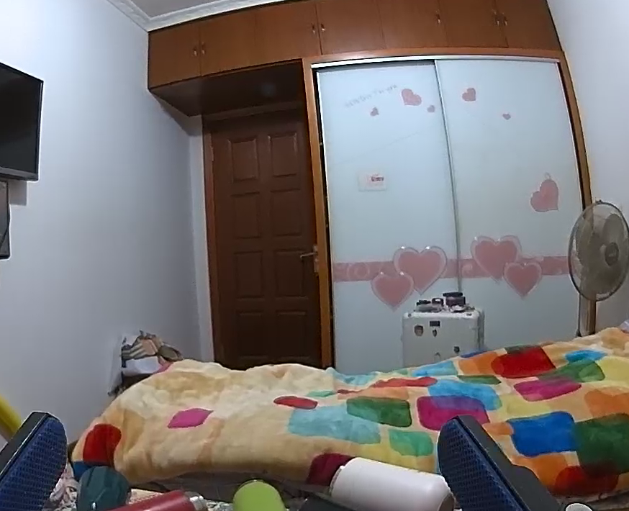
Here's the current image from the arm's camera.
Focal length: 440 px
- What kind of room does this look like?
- It looks like a bedroom.
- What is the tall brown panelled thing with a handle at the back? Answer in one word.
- Door
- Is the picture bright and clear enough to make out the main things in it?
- Yes, the lighting is soft and a little dim, but the main things are easy to make out.
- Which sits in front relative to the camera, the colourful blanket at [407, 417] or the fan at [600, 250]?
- the colourful blanket
